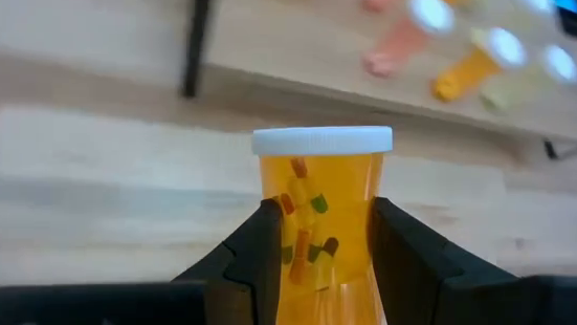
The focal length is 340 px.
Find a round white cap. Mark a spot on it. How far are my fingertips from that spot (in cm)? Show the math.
Where the fingertips would meet: at (321, 216), depth ≈ 11.0 cm
Round white cap: at (557, 61), depth ≈ 24.4 cm
Forward = object depth - fingertip depth = 24.4 - 11.0 = 13.4 cm
Right of the fingertips ≈ 18.5 cm
Down from the fingertips ≈ -8.9 cm
Distance = √(forward² + right² + down²) = √(13.4² + 18.5² + (-8.9)²) = 24.5 cm
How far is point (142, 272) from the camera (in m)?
0.20
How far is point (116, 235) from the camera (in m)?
0.21
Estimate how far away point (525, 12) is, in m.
0.27
